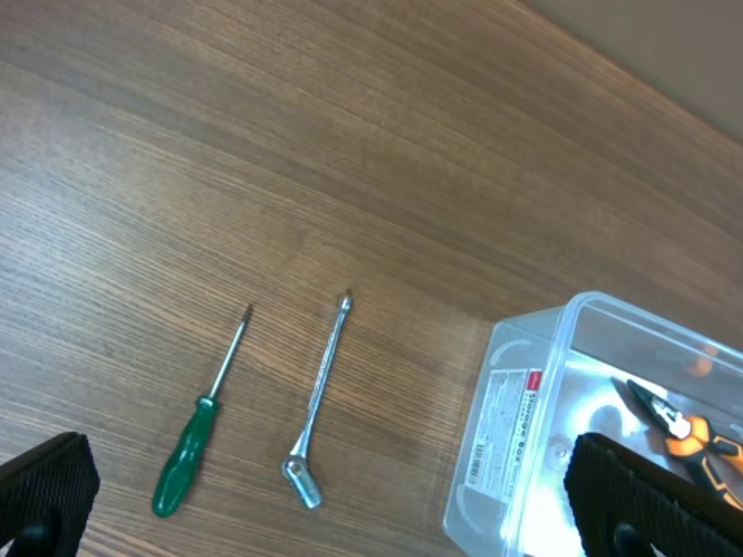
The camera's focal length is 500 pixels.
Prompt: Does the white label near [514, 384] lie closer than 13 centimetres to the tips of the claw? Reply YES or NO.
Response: NO.

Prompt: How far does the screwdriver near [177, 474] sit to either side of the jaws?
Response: Left by 9.6 centimetres.

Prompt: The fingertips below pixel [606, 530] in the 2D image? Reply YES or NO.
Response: NO.

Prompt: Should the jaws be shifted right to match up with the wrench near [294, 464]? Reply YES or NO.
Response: NO.

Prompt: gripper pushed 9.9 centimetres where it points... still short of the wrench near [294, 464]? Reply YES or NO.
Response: YES.

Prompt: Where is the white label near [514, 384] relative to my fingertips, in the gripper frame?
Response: Right by 11.4 centimetres, down by 12.7 centimetres, forward by 18.6 centimetres.

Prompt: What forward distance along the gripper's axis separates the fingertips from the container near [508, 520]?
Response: About 11.4 centimetres.

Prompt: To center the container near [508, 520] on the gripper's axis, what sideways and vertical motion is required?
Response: Right by 9.4 centimetres, down by 16.2 centimetres.

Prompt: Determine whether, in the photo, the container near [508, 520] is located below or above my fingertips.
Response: Below.

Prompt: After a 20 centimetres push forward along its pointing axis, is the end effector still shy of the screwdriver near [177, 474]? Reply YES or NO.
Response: NO.

